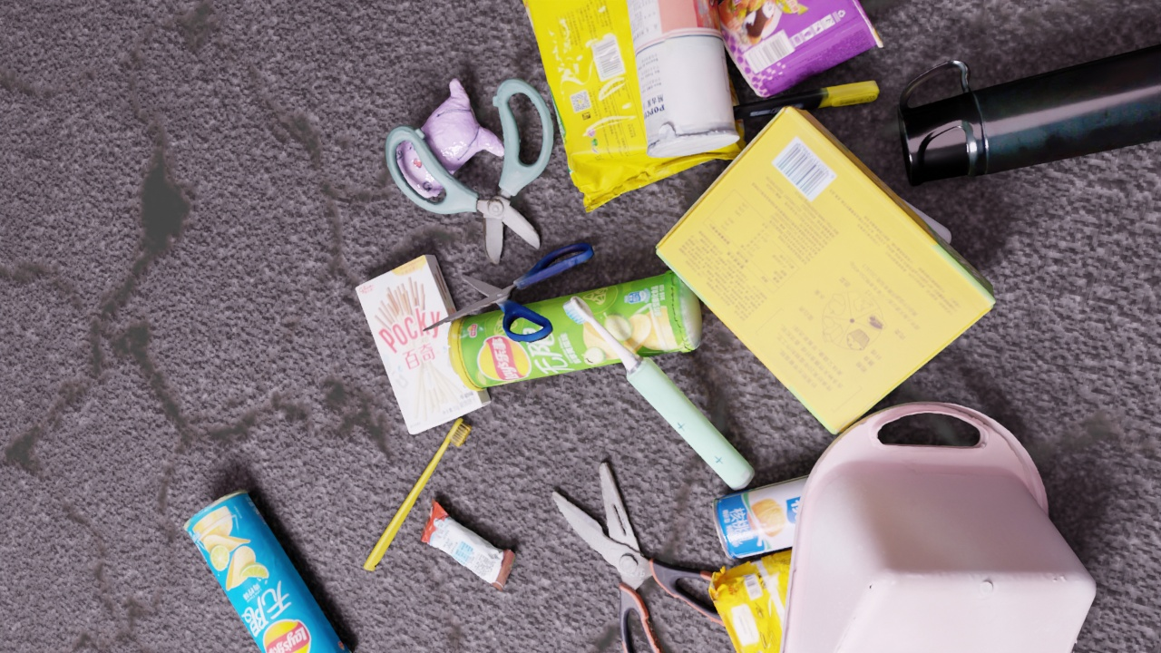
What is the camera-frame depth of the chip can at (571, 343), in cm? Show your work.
Opposite edges: (450, 357), (700, 307)
Physical span across the view ≈ 22.5 cm
Apparent span = √((700 − 450)² + (357 − 307)²) = 255 px
Focal length ≈ 830 px
Distance = focal length × physical span / apparent span = 830 × 22.5 / 255 = 73.2 cm
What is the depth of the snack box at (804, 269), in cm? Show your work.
Opposite edges: (724, 168), (921, 368)
Physical span across the view ≈ 22.1 cm
Apparent span = √((921 − 724)² + (368 − 168)²) = 281 px
Distance = focal length × physical span / apparent span = 830 × 22.1 / 281 = 65.3 cm
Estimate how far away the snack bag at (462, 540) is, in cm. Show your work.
Opposite edges: (427, 520), (510, 572)
Physical span across the view ≈ 9.4 cm
Apparent span = √((510 − 427)² + (572 − 520)²) = 98 px
Distance = focal length × physical span / apparent span = 830 × 9.4 / 98 = 79.6 cm
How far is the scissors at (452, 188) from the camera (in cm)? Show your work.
Opposite edges: (500, 83), (499, 261)
Physical span across the view ≈ 16.2 cm
Apparent span = √((500 − 499)² + (261 − 83)²) = 178 px
Distance = focal length × physical span / apparent span = 830 × 16.2 / 178 = 75.5 cm
